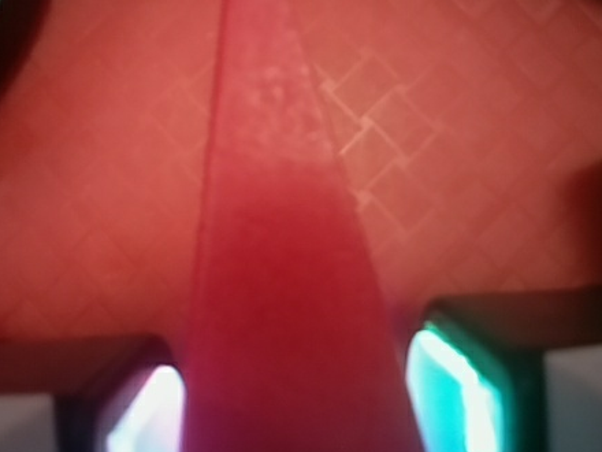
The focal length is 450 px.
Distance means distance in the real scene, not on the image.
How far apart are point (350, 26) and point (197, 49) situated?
0.082 ft

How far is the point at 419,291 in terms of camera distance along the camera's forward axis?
71 millimetres

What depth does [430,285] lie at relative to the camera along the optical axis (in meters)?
0.071

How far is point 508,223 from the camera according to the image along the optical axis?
72 millimetres

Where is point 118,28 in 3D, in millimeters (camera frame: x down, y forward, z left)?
(-32, 70, 30)

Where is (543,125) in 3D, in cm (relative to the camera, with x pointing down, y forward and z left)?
(-1.6, 7.2, -4.0)

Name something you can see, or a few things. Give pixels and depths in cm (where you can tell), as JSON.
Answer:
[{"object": "red wedge block", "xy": [279, 280]}, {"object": "red tray", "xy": [457, 74], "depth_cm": 7.2}]

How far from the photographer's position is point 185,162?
7.0cm

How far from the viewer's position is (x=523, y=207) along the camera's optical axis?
0.236ft

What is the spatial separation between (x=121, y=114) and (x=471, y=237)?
0.059m

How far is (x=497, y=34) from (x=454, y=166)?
0.078ft

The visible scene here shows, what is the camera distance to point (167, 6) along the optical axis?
0.231 feet

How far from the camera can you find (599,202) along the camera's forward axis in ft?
0.237

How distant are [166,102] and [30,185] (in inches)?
0.98

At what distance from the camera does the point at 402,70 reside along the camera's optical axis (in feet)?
0.235
